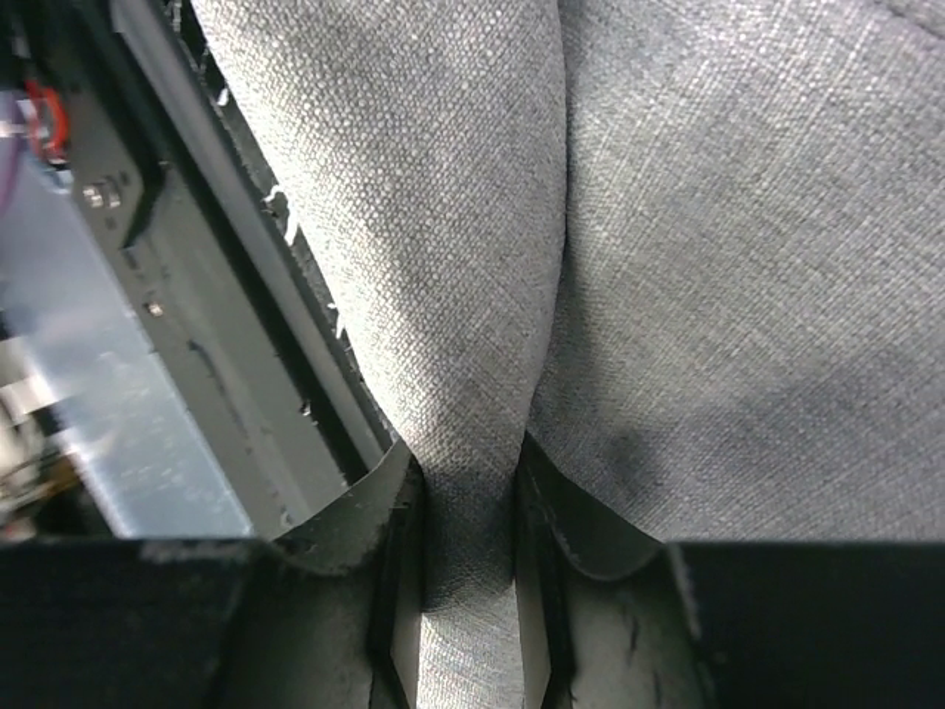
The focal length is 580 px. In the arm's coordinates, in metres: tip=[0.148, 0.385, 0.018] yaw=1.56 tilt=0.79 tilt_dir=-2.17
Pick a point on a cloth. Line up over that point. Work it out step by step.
Cloth: at (719, 358)
Going straight down, the gripper lands at: (495, 420)
Gap right in the picture: about 0.054 m
Gap up in the picture: about 0.036 m
Picture right, in the arm's axes = (cos(yaw), sin(yaw)) = (cos(1.56), sin(1.56)) = (0.011, 1.000)
Picture up, in the arm's axes = (-sin(yaw), cos(yaw)) = (-1.000, 0.011)
Move = gap right * picture right + gap up * picture up = 0.054 * (0.011, 1.000) + 0.036 * (-1.000, 0.011) = (-0.035, 0.054) m
Goal = tip + move = (0.148, 0.385) + (-0.035, 0.054) = (0.113, 0.439) m
Distance to move = sqrt((-0.035)^2 + 0.054^2) = 0.064 m
Lined up before moving (within 0.02 m)? 0.064 >= 0.02, so no
